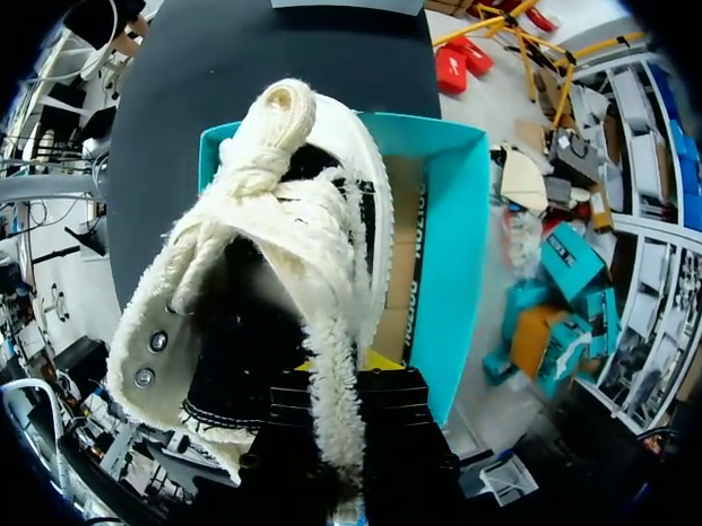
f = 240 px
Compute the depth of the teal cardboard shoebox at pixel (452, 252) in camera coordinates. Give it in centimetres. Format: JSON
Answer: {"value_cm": 27}
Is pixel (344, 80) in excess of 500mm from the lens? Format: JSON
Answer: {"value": false}
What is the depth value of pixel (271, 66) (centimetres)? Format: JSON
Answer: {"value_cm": 28}
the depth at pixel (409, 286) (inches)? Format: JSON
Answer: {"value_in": 15}
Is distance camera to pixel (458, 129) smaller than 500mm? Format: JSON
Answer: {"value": true}
